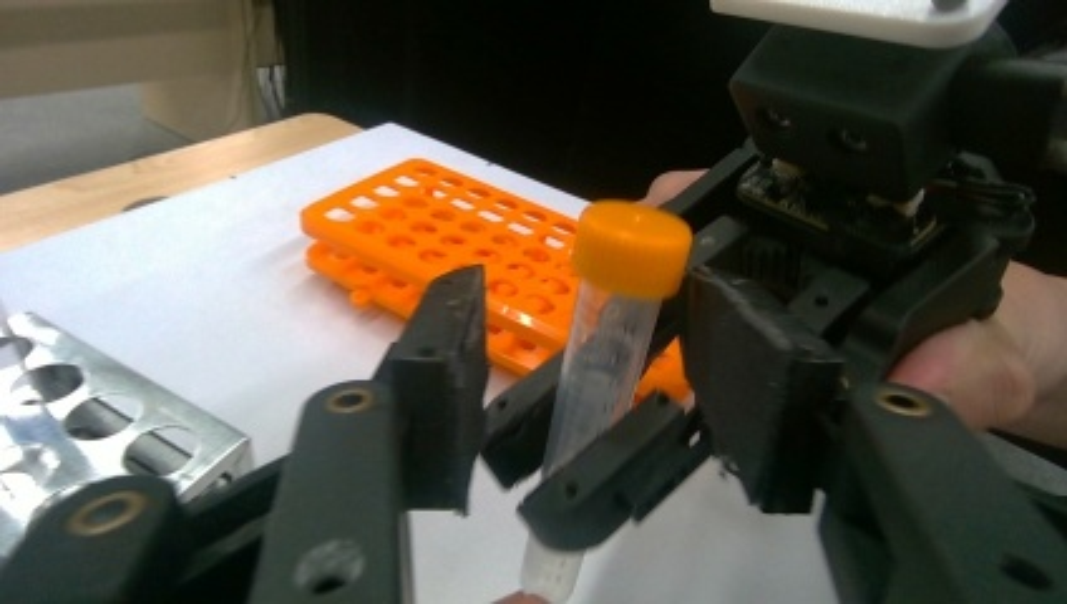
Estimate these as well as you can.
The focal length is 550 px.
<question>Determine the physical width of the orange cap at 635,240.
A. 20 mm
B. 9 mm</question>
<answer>A. 20 mm</answer>
